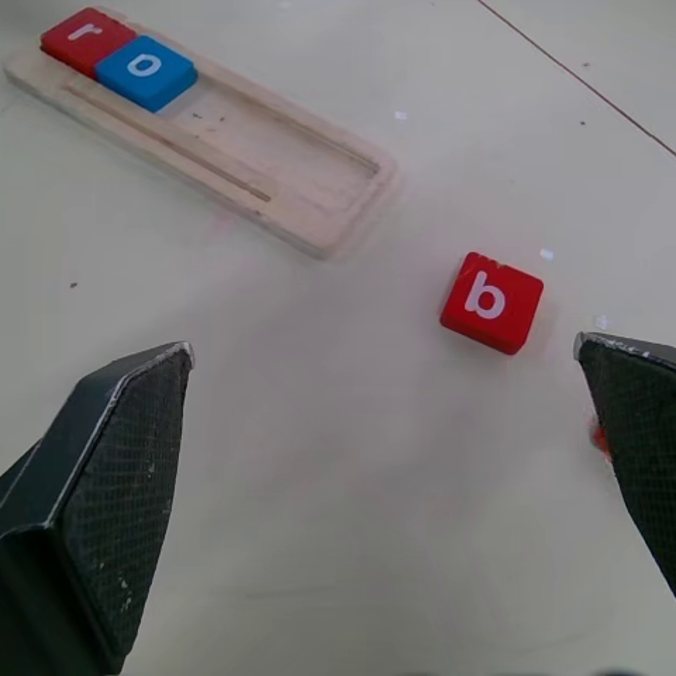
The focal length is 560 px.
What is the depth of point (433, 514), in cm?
15.8
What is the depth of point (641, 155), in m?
0.254
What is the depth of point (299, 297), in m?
0.201
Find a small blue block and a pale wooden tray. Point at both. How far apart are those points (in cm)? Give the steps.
Small blue block: at (142, 71), depth ≈ 23.6 cm
Pale wooden tray: at (299, 175), depth ≈ 23.0 cm
Difference across the image ≈ 8.2 cm
Depth difference = 23.6 - 23.0 = 0.6 cm
Total distance = sqrt(difference across the image^2 + depth difference^2) = sqrt(8.2^2 + 0.6^2) = 8.2 cm
